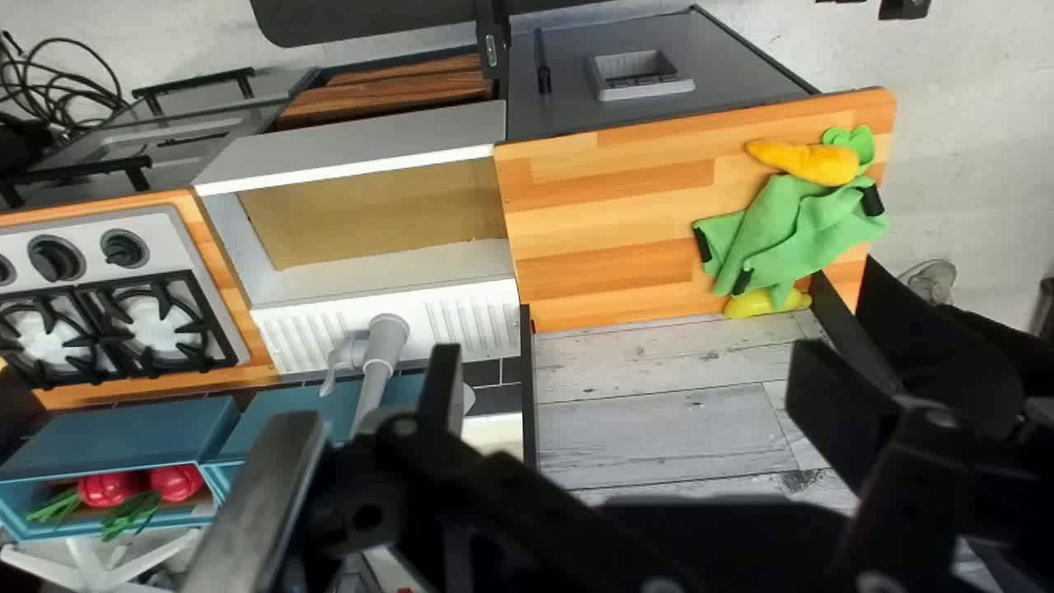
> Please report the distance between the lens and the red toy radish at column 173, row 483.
Approximately 669 mm.
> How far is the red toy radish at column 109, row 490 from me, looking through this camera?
Approximately 677 mm.
